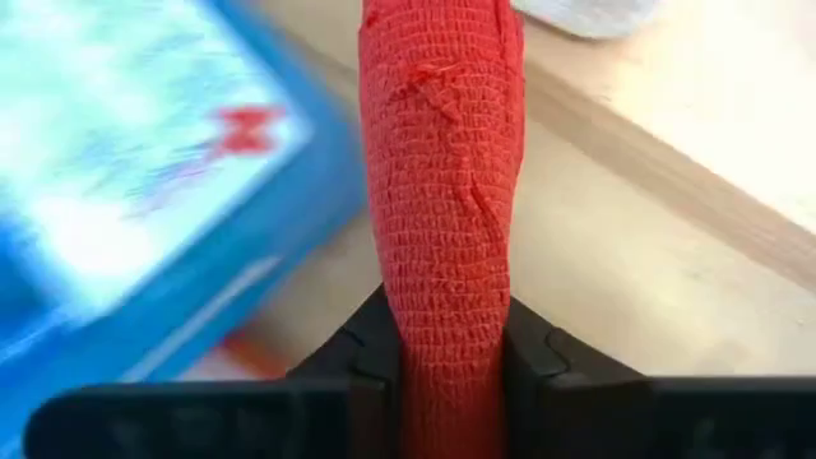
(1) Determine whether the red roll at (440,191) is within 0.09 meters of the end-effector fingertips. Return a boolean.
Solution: True
